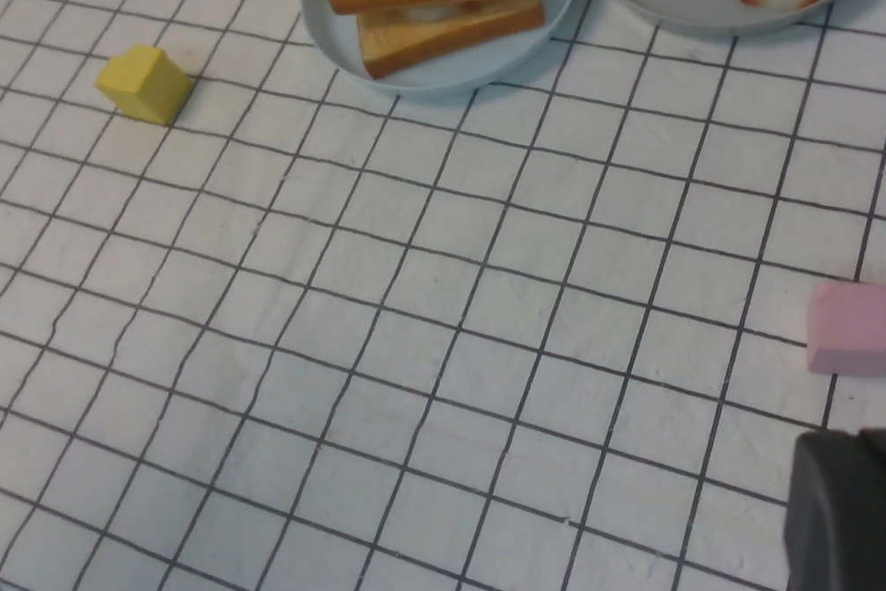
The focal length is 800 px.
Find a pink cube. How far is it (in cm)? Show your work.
Position in the image: (855, 308)
Opposite edges: (853, 282), (853, 375)
Size in pixels = 375 − 282 = 93 px
Real size ≈ 4.5 cm
Distance from the camera = focal length × real size / size in pixels = 800 × 4.5 / 93 = 38.7 cm
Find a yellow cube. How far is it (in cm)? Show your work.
Position in the image: (145, 83)
Opposite edges: (120, 111), (170, 61)
Size in pixels = √((170 − 120)² + (111 − 61)²) = 71 px
Real size ≈ 4.8 cm
Distance from the camera = focal length × real size / size in pixels = 800 × 4.8 / 71 = 54.1 cm
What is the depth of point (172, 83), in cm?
52.7
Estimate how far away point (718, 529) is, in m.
0.37
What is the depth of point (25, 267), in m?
0.51
